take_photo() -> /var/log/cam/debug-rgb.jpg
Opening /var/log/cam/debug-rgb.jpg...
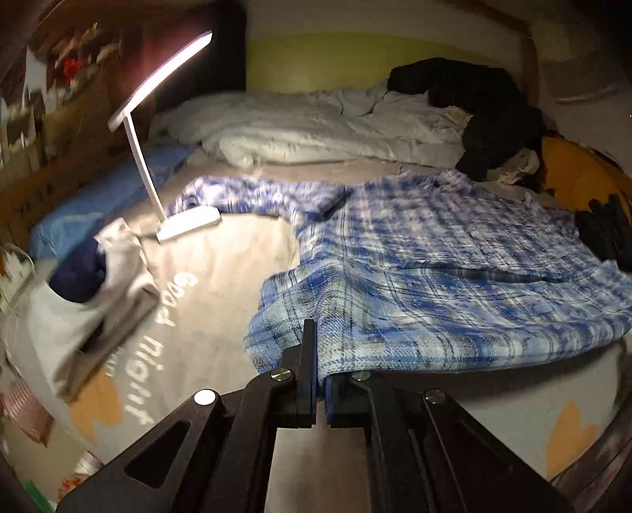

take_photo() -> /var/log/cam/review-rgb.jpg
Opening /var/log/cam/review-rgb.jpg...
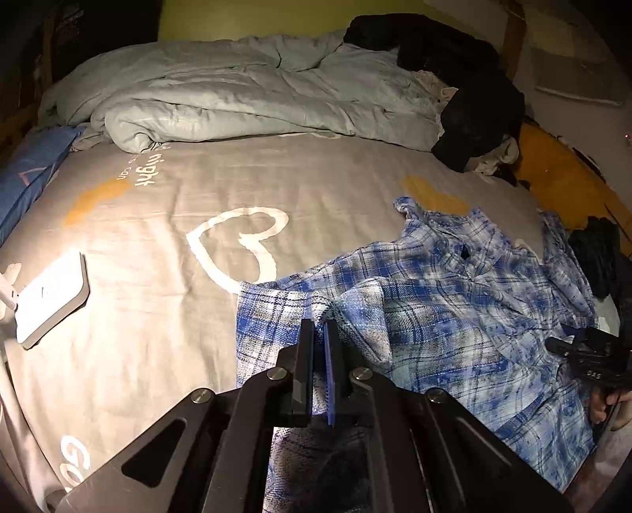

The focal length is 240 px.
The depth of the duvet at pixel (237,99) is 396 millimetres.
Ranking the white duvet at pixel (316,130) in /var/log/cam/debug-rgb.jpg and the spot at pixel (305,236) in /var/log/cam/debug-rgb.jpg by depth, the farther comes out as the white duvet at pixel (316,130) in /var/log/cam/debug-rgb.jpg.
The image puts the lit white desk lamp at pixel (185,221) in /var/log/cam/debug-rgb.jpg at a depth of 426 millimetres.
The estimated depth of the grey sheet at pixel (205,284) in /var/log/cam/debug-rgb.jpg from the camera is 305 millimetres.
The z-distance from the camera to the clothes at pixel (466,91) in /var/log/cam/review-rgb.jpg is 408 millimetres.
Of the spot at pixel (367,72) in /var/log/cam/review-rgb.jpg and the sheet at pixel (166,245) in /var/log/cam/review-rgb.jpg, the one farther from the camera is the spot at pixel (367,72) in /var/log/cam/review-rgb.jpg.
